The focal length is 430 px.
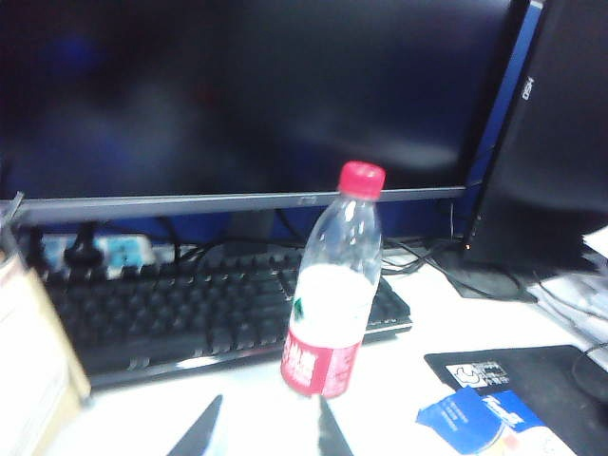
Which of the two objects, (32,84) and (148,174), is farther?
(148,174)

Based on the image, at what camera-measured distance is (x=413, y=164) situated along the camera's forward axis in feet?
1.853

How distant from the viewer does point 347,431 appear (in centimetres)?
37.4

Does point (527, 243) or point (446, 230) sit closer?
point (527, 243)

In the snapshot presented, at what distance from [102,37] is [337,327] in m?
0.271

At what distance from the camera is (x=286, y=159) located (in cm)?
44.5

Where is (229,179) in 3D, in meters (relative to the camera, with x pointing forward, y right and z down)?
(0.416, -0.080, -0.048)

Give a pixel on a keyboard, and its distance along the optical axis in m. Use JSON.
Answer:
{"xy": [180, 305], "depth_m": 0.421}

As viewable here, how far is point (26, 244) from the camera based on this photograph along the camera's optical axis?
421 mm

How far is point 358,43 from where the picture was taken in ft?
1.429

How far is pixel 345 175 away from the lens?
306mm

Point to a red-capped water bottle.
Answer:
(332,294)

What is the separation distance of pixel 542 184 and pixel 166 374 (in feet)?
1.834

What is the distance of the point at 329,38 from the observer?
1.361ft

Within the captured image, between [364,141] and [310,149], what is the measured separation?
7.6cm

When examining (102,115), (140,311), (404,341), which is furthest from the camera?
(404,341)

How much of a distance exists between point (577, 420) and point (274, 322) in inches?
12.74

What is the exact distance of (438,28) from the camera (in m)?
0.487

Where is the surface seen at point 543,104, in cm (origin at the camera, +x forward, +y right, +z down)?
(57.3, 30.6, -16.5)
